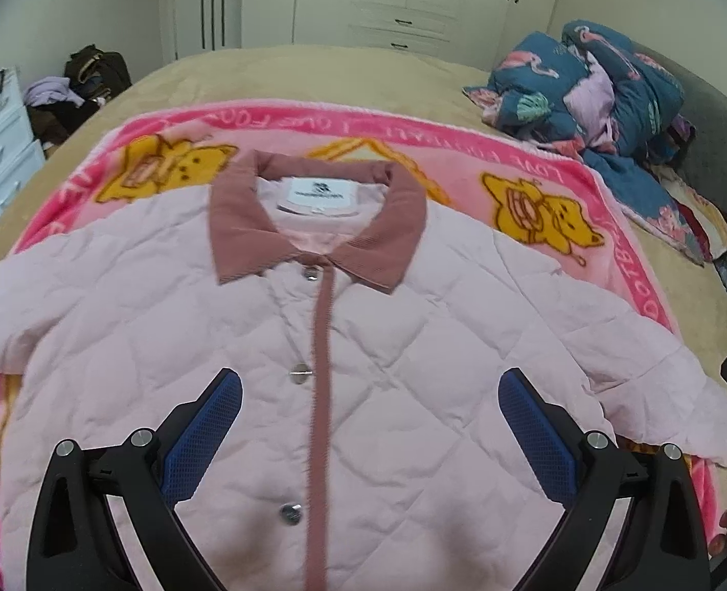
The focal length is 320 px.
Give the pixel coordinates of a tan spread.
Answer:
(318,71)

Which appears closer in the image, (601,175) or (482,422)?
(482,422)

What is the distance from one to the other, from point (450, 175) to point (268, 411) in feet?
1.334

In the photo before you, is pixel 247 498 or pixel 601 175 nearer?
pixel 247 498

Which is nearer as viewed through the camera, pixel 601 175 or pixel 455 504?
pixel 455 504

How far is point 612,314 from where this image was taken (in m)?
0.268

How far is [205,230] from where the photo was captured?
0.280m

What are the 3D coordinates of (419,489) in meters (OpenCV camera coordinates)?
(0.036, 0.127, 0.175)

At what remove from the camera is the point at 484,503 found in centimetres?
16.7

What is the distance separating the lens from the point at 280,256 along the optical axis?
27.3 cm

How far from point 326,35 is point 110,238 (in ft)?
7.762

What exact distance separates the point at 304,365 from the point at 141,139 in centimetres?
46.8

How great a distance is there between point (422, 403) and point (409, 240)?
0.512 ft

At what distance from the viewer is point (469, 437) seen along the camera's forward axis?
7.85 inches

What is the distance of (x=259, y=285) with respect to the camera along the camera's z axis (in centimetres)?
25.7

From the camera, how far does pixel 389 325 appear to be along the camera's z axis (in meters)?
0.252

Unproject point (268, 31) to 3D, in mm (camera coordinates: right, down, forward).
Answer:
(-717, -1934, 1631)

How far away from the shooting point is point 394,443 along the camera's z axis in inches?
7.70
